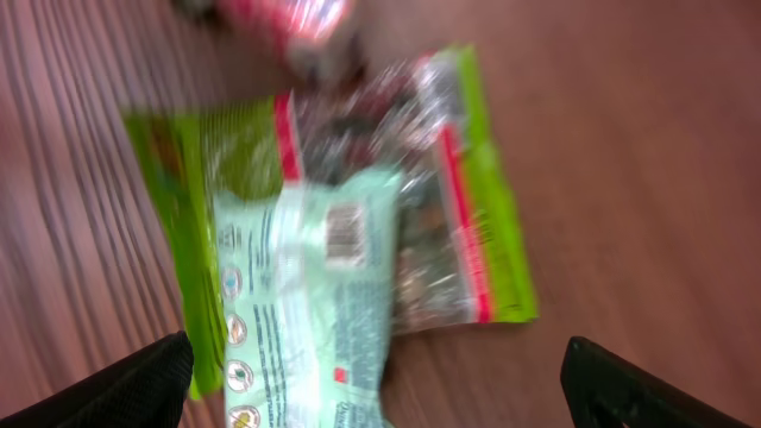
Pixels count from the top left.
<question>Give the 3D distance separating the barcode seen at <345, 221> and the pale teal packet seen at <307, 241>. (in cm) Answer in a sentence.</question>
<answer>The Euclidean distance from the barcode seen at <345, 221> to the pale teal packet seen at <307, 241> measures 1.7 cm.</answer>
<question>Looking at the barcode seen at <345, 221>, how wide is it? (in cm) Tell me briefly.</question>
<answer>Edge to edge, the barcode seen at <345, 221> spans 1.4 cm.</answer>
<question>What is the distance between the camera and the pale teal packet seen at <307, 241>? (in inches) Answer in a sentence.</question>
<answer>The depth of the pale teal packet seen at <307, 241> is 5.9 in.</answer>
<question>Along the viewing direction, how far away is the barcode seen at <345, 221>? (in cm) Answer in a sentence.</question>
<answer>The range from the camera to the barcode seen at <345, 221> is 15.2 cm.</answer>
